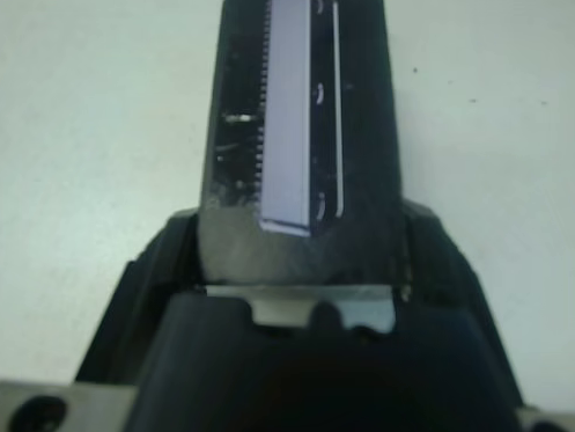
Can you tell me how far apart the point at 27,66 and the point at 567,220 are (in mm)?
244

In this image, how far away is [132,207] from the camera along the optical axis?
5.19 inches

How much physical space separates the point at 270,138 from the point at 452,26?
0.142 m

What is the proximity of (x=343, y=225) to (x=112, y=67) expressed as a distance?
0.131m

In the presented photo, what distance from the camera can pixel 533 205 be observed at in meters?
0.145

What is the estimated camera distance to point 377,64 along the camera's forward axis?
106mm

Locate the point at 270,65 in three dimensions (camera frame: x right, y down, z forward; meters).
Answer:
(-0.005, -0.046, 0.108)

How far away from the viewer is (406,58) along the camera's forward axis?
17.0 centimetres

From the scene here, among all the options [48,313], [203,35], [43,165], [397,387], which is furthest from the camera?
[203,35]

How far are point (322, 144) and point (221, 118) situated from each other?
0.031 m

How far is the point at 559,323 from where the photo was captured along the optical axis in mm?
127

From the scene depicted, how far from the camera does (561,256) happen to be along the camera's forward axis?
0.450 ft

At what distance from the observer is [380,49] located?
108 mm

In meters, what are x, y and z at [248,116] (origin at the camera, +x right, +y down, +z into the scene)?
(-0.011, -0.029, 0.103)

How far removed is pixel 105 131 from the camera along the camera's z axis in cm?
14.4

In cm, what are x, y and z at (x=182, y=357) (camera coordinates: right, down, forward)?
(-1.5, 2.1, 4.9)

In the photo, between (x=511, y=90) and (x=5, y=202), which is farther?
(x=511, y=90)

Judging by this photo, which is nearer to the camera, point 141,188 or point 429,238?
point 429,238

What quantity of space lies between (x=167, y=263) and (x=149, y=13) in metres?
0.143

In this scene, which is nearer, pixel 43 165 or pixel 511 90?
pixel 43 165

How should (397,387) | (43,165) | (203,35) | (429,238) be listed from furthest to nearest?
(203,35) → (43,165) → (429,238) → (397,387)

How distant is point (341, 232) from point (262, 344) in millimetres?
44

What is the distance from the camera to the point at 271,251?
8.8 centimetres
